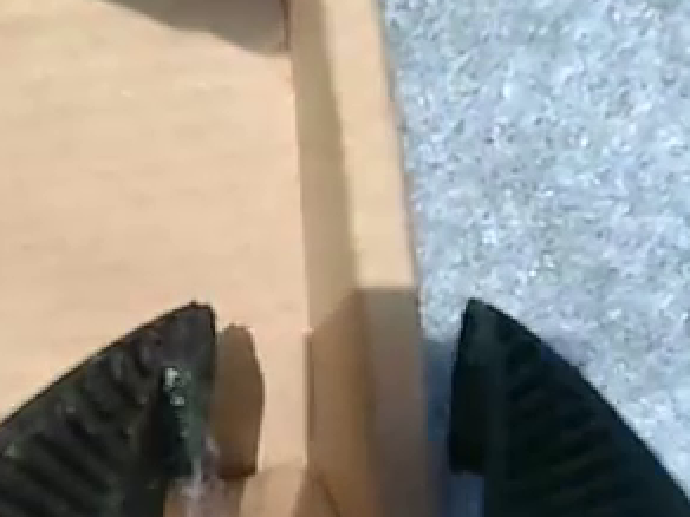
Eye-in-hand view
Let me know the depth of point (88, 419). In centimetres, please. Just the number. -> 10.5
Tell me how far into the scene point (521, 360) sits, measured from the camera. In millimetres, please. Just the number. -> 118
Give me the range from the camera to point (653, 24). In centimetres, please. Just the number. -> 14.1
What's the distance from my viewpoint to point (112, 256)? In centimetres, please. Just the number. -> 14.2
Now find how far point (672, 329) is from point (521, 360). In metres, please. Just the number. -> 0.040
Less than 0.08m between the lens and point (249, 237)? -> nope
